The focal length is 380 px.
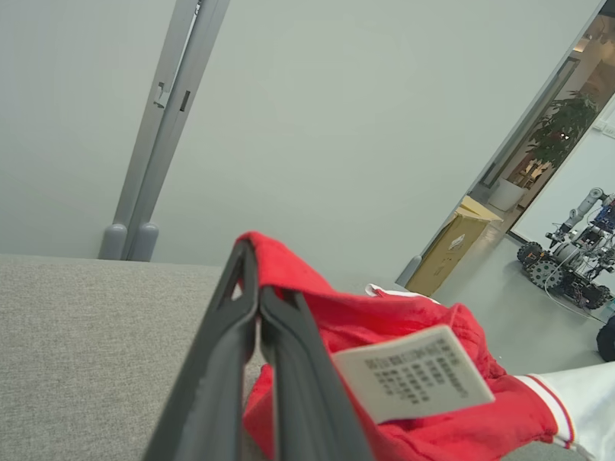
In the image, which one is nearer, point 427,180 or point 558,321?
point 427,180

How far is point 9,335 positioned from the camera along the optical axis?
206 mm

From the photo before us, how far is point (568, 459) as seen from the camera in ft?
1.369

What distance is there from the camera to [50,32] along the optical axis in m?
0.390

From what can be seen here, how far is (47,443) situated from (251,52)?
549mm

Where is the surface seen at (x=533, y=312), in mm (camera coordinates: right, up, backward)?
(1347, -492, -2464)

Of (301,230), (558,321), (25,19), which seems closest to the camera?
(25,19)

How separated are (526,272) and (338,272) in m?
2.280

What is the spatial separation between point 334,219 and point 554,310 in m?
2.190

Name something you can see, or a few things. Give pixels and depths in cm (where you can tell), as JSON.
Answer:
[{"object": "cardboard box", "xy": [451, 249], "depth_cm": 140.6}, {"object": "white care label", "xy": [413, 372]}, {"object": "metal post", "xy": [169, 109], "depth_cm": 53.6}]

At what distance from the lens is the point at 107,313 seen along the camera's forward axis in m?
0.263

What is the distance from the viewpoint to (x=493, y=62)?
0.889 m

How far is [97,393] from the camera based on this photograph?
0.206 metres

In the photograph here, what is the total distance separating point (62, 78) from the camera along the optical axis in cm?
42.3

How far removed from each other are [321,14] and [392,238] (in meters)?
0.653

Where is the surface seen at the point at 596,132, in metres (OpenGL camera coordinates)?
(2.142, 0.737, -3.105)

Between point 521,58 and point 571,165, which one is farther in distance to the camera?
point 571,165

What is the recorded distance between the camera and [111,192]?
0.546 metres
